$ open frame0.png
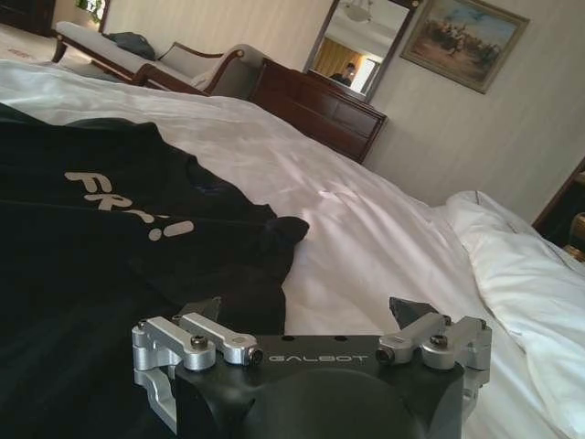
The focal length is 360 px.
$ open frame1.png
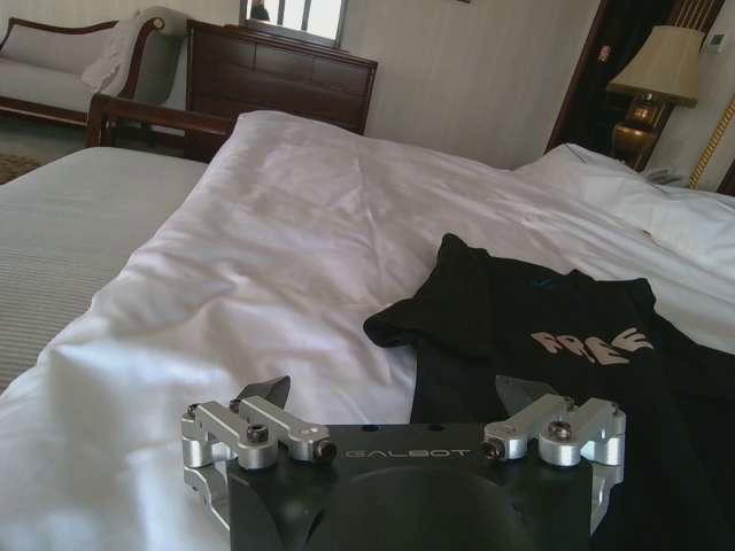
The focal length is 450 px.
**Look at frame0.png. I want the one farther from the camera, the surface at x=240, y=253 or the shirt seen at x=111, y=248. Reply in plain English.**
As for the surface at x=240, y=253 and the shirt seen at x=111, y=248, the farther away is the surface at x=240, y=253.

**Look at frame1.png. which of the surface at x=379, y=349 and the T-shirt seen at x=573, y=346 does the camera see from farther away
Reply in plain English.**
Of the surface at x=379, y=349 and the T-shirt seen at x=573, y=346, the one with the larger depth is the T-shirt seen at x=573, y=346.

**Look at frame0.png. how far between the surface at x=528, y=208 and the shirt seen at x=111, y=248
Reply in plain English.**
The actual distance between the surface at x=528, y=208 and the shirt seen at x=111, y=248 is close to 355.7 centimeters.

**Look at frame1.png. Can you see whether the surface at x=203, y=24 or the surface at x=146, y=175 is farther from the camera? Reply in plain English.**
In terms of distance to the camera, between the surface at x=203, y=24 and the surface at x=146, y=175 the larger belongs to the surface at x=203, y=24.

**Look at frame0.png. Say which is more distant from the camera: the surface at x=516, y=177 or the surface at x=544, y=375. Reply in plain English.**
Looking at the surface at x=516, y=177 and the surface at x=544, y=375, the one further back is the surface at x=516, y=177.

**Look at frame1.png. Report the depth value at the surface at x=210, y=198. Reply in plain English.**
Seen from the camera, the surface at x=210, y=198 lies at a depth of 69.8 centimeters.

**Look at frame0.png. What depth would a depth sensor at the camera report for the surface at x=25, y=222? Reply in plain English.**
From the look of it, the surface at x=25, y=222 is 29.0 centimeters from the camera.

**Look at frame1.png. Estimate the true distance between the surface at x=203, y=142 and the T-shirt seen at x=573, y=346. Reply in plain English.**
The straight-line distance between the surface at x=203, y=142 and the T-shirt seen at x=573, y=346 is 290.2 centimeters.

